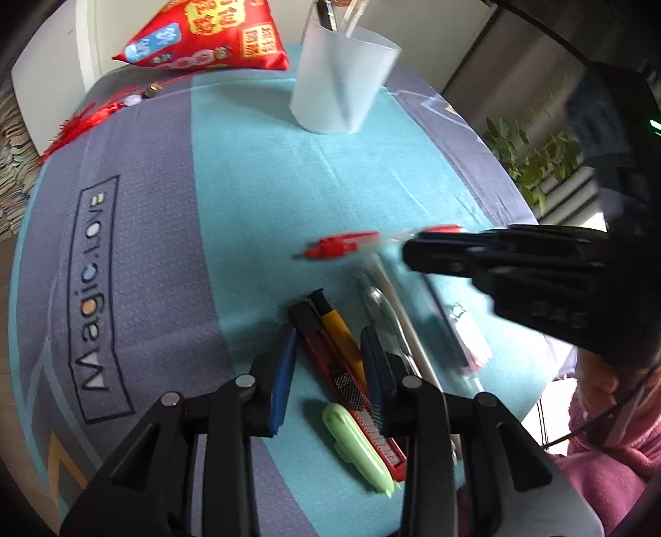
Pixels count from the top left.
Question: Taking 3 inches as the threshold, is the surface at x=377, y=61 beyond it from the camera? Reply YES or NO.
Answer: YES

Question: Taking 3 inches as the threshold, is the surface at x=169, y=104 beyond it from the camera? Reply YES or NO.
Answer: YES

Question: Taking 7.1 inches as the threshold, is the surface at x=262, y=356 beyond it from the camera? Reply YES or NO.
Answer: NO

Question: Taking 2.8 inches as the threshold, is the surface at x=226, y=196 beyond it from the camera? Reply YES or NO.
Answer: YES

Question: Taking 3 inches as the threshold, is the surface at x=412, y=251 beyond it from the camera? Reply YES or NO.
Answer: YES

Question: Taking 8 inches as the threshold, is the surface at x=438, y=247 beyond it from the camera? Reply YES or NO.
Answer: NO

